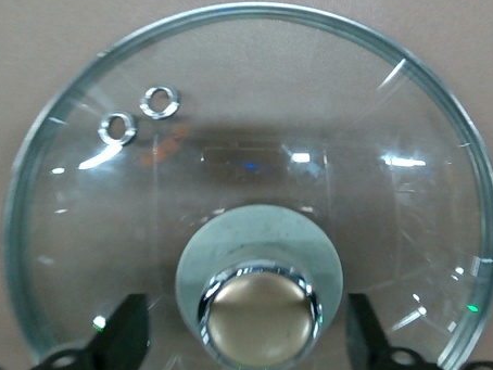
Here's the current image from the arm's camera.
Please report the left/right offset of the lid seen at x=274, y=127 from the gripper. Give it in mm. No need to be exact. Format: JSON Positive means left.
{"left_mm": -10}
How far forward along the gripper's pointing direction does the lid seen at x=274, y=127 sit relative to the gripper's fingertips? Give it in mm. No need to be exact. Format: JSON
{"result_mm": 40}
